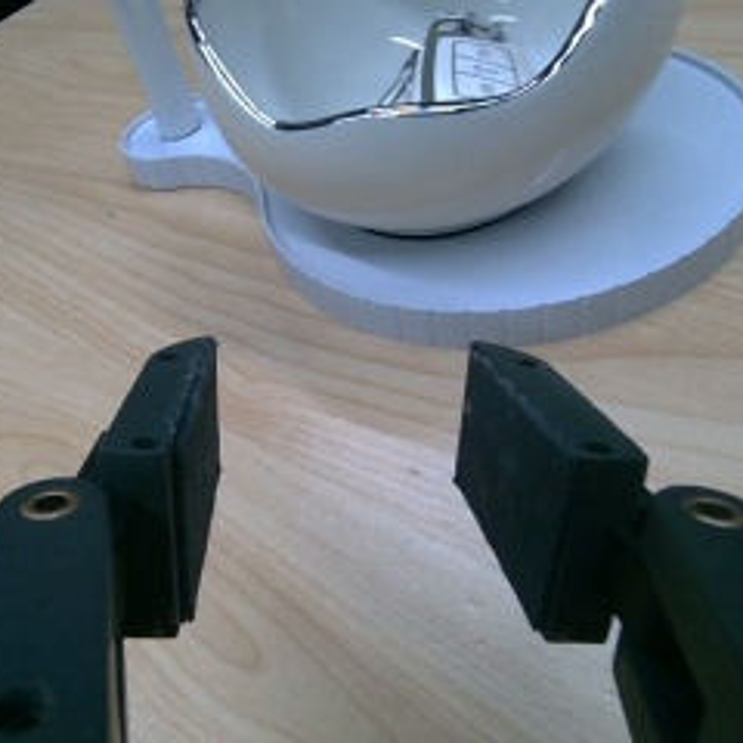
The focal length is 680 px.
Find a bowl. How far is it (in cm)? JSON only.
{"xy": [413, 112], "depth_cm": 15.6}
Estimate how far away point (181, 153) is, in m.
0.292
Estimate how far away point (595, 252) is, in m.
0.191
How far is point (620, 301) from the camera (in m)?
0.184
